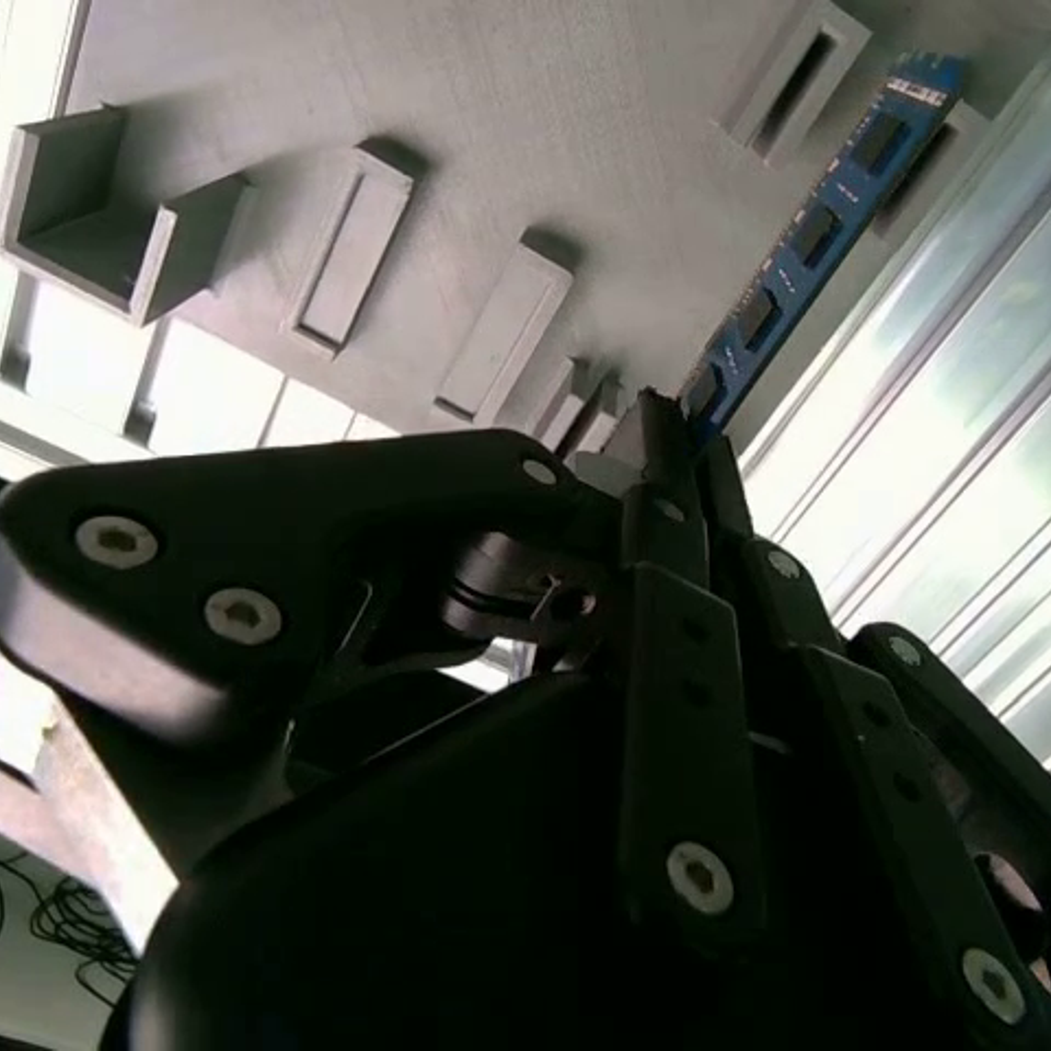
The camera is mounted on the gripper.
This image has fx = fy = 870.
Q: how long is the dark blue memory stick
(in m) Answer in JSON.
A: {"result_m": 0.072}
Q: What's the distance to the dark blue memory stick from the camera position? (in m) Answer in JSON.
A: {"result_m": 0.137}
